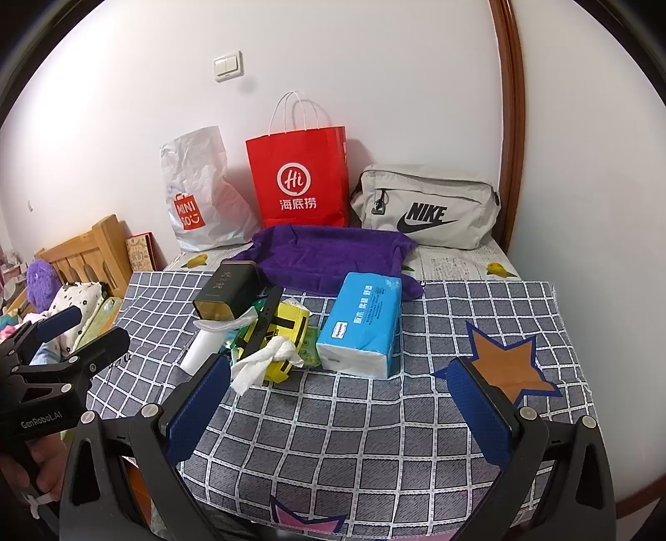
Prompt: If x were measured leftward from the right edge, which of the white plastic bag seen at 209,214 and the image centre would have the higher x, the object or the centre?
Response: The object

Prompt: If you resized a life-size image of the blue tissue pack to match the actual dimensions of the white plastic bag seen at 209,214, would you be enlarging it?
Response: Yes

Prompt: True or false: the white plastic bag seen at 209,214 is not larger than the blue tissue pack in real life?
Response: False

